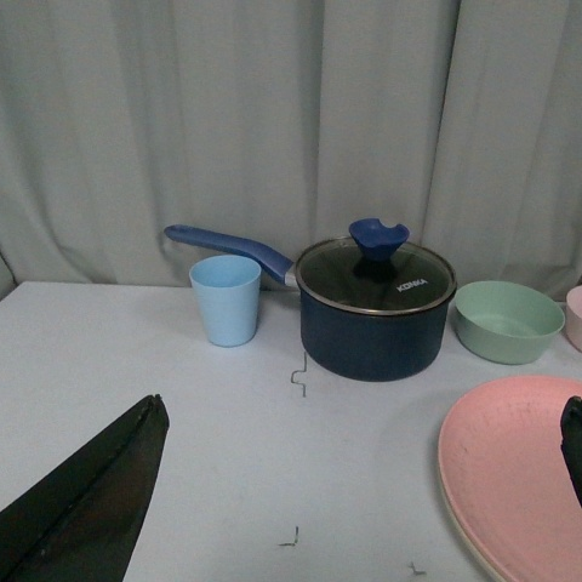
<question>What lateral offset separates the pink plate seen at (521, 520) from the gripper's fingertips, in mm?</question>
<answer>148 mm right</answer>
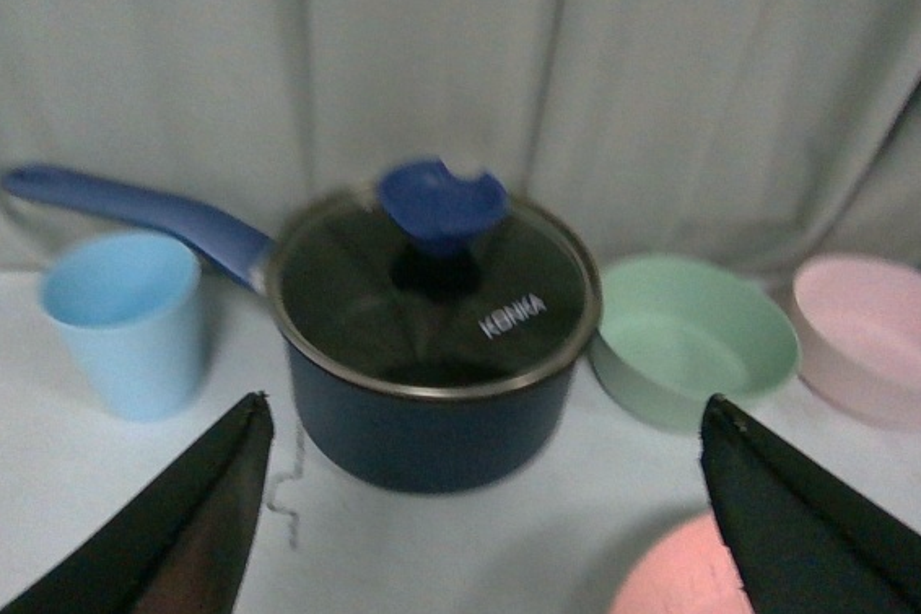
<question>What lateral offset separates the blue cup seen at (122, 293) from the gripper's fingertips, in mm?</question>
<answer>170 mm left</answer>
